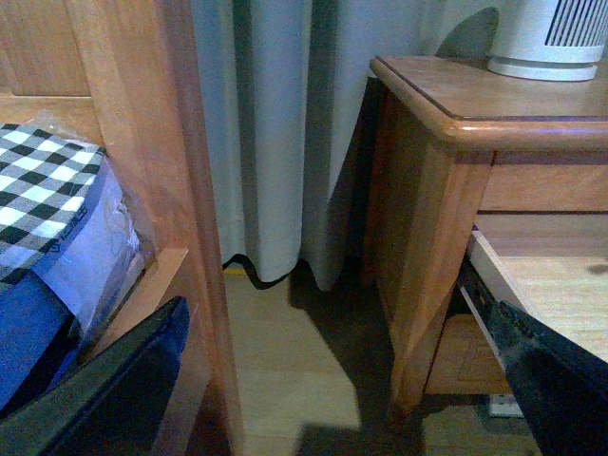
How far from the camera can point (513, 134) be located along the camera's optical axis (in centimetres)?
31.2

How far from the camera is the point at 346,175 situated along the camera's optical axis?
738 mm

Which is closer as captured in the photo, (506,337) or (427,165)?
(506,337)

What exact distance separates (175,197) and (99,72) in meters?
0.102

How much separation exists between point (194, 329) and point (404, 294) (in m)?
0.276

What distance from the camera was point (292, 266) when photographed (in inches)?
34.66

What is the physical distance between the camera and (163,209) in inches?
12.37

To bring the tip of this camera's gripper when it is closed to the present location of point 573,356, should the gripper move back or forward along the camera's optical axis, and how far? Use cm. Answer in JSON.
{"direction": "back", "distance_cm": 2.5}

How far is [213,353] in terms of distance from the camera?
41.7 centimetres

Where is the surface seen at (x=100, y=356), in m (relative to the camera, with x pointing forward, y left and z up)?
(0.075, 0.041, -0.025)

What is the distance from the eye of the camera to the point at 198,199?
33.5cm

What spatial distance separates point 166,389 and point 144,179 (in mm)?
241

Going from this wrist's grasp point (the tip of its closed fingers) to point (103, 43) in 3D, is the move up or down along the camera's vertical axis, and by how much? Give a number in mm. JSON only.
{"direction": "up", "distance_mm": 146}

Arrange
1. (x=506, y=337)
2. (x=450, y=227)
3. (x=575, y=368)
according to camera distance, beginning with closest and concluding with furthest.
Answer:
(x=575, y=368), (x=506, y=337), (x=450, y=227)

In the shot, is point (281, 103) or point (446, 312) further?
point (281, 103)

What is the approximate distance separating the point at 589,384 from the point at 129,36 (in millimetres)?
288

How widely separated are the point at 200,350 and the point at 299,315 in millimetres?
446

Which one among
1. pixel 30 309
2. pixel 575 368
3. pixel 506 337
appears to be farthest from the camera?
pixel 30 309

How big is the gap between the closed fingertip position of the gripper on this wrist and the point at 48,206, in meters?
0.212

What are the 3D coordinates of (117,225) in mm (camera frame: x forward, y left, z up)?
(275, 136, 6)

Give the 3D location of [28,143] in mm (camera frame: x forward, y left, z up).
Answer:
(275, 202, 66)

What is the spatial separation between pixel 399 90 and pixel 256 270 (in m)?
0.604

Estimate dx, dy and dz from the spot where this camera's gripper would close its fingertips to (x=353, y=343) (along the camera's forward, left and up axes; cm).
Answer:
(65.3, -9.1, -19.8)

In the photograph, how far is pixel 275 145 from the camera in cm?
70.1

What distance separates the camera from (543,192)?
0.365 meters

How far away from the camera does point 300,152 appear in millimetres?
742
